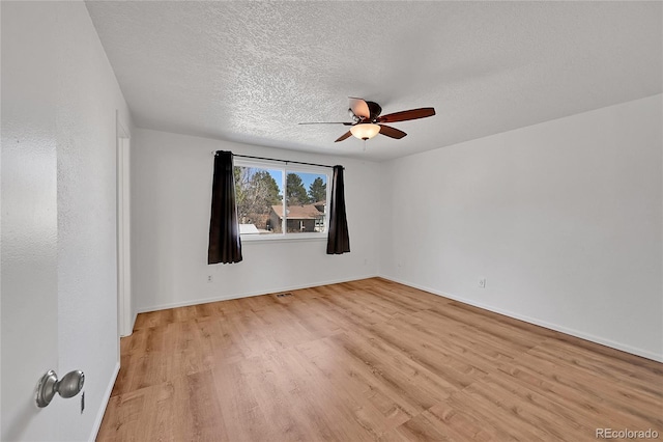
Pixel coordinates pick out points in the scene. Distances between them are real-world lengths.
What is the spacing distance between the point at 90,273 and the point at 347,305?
2.84m

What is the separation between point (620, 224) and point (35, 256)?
153 inches

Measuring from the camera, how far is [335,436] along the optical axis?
1533 millimetres

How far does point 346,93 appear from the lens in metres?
2.34

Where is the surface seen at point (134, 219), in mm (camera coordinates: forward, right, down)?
(3217, -2363, -19)

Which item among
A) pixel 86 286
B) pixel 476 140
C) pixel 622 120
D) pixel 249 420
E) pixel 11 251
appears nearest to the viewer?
pixel 11 251

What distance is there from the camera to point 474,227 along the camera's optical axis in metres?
3.73

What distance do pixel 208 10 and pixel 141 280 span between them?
3166 millimetres

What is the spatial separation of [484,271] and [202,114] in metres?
3.93

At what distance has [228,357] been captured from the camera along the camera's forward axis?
2.36 m

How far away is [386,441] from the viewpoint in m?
1.50

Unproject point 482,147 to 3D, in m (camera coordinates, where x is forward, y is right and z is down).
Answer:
(3.62, 2.03, -0.99)

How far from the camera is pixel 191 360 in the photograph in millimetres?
2299

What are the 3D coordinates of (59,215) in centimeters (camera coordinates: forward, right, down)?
(108, -110, -2)

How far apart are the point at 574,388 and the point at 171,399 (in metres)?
2.85

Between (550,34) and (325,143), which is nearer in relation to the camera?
(550,34)

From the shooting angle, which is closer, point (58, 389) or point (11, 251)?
point (11, 251)

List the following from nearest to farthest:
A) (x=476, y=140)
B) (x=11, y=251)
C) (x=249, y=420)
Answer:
(x=11, y=251)
(x=249, y=420)
(x=476, y=140)

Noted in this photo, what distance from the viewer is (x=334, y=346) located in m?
2.57

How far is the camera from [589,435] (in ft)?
5.08

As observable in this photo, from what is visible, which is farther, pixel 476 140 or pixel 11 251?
pixel 476 140

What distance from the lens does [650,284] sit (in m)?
2.40

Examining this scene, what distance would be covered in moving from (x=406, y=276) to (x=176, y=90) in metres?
4.20
